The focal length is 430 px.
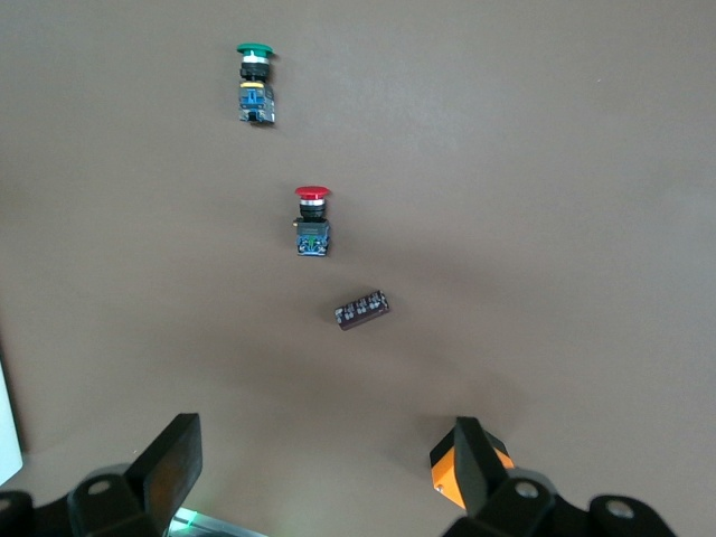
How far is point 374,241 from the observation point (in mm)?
526

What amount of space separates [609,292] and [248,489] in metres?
0.56

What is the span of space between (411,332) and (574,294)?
0.20 metres

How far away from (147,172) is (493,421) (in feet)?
1.79

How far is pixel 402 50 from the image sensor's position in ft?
1.54

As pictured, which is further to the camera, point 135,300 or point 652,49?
point 135,300

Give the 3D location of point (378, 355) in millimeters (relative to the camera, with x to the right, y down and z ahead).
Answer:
(23, 110, 563)

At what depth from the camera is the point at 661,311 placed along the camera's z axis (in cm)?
52.7

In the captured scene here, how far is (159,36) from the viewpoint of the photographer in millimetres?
481

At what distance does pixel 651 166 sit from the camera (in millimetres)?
486

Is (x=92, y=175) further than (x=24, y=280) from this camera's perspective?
No

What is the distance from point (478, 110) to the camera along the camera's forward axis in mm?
481

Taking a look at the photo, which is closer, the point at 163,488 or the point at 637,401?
the point at 163,488

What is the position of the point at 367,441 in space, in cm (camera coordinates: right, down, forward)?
(0.9, 23.7, 59.7)

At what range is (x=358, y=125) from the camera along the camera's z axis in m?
0.49

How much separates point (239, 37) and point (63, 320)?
0.43 metres

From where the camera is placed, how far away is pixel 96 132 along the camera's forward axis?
51.2 cm

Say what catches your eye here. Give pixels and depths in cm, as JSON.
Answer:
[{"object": "red button", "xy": [312, 219], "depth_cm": 50.1}, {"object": "block", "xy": [363, 309], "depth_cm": 52.6}, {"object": "green button", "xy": [254, 83], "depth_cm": 45.3}]
